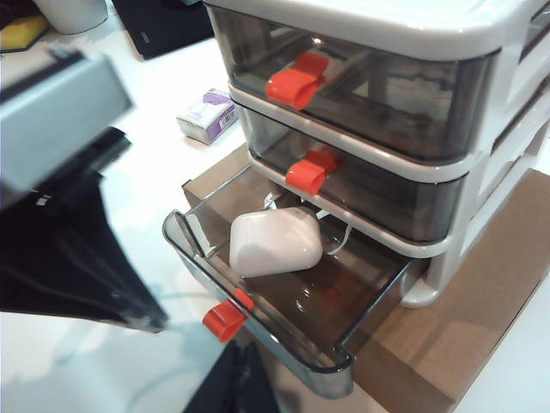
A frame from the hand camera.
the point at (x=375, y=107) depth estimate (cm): 14.7
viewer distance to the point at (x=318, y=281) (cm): 23.9
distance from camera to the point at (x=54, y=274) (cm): 18.4
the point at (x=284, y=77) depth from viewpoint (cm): 15.3
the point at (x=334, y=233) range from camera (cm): 25.4
